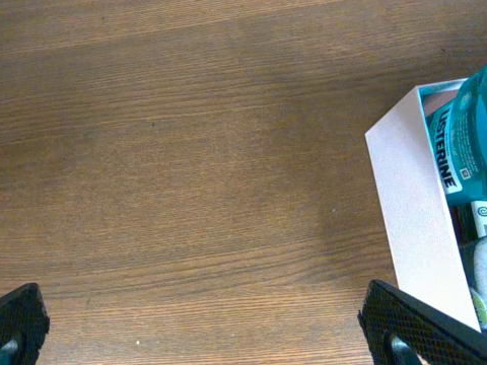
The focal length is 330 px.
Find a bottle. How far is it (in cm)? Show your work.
Location: (480, 126)
Endpoints: (478, 73), (478, 199)
Size in the image = 199 - 73 = 126 px
True size: about 7.3 cm
Distance from the camera = focal length * true size / size in the image = 330 * 7.3 / 126 = 19.1 cm
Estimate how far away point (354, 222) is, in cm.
29.6
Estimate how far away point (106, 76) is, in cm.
35.6
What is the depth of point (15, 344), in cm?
8.1
